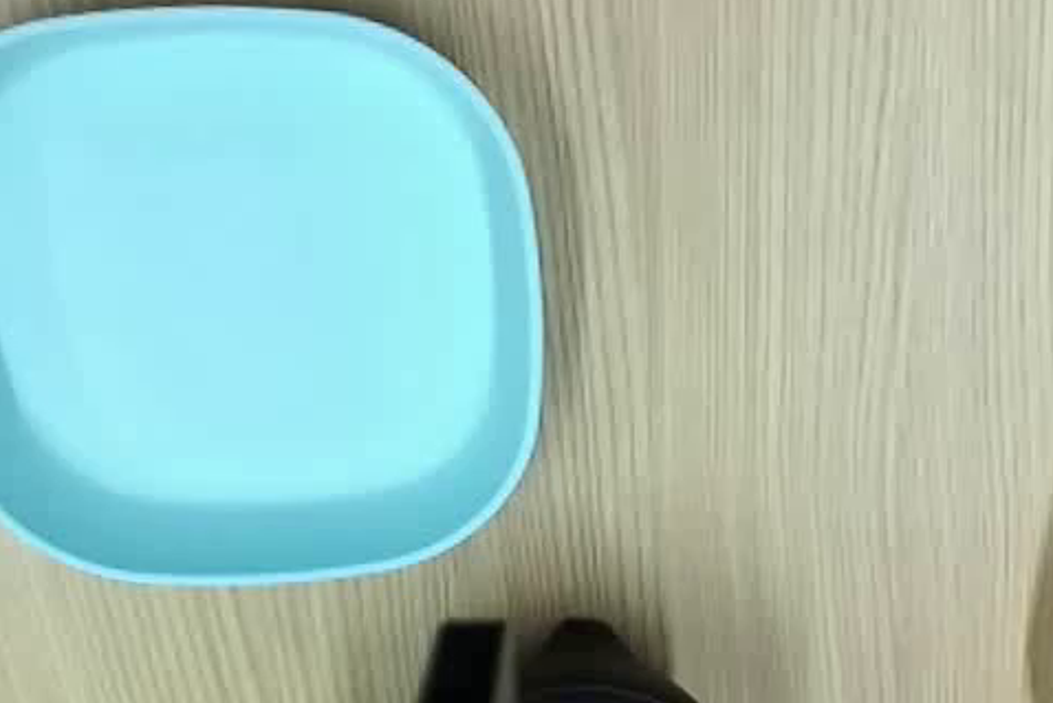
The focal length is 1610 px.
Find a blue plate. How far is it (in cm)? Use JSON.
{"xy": [203, 188], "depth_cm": 49.2}
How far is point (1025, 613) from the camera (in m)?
0.603
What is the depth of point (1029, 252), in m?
0.531
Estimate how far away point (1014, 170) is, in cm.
51.6
